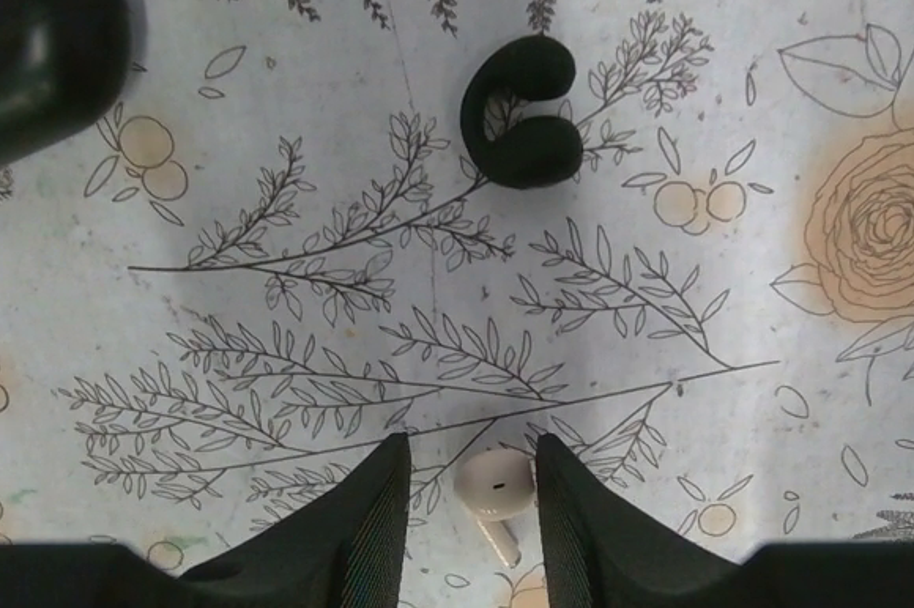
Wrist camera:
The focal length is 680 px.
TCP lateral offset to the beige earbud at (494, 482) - 0.004 m to the right
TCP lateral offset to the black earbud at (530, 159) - 0.010 m to the right
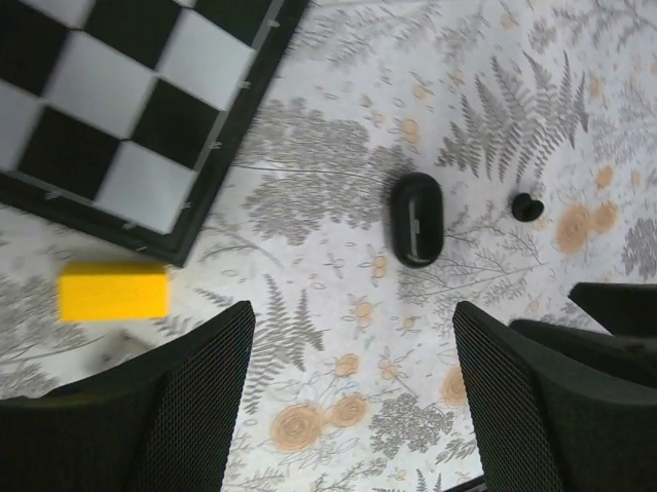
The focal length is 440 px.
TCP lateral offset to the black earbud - 0.136 m to the right
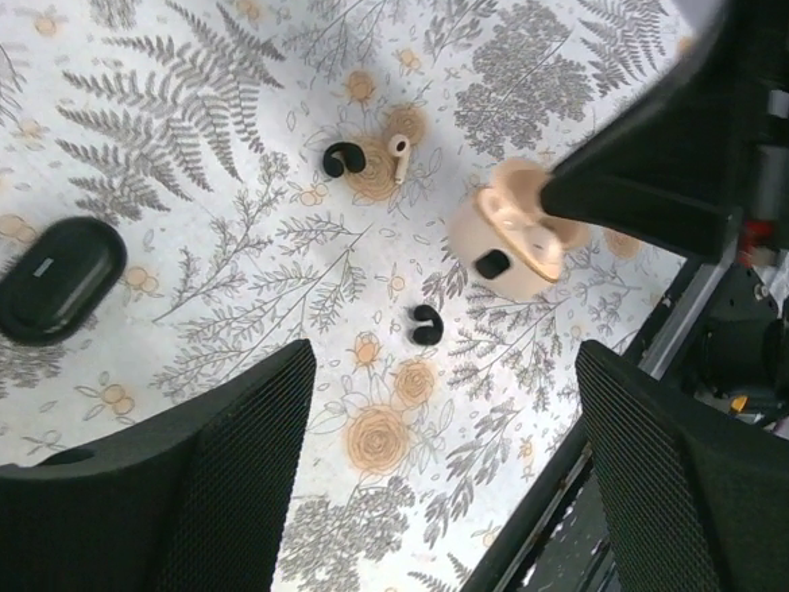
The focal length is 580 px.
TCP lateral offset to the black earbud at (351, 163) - 0.064 m to the left
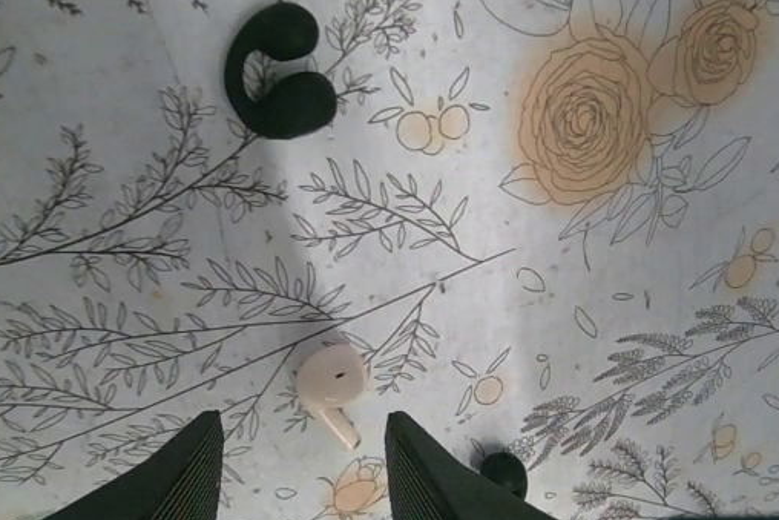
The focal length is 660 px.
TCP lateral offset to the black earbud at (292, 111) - 0.003 m to the left
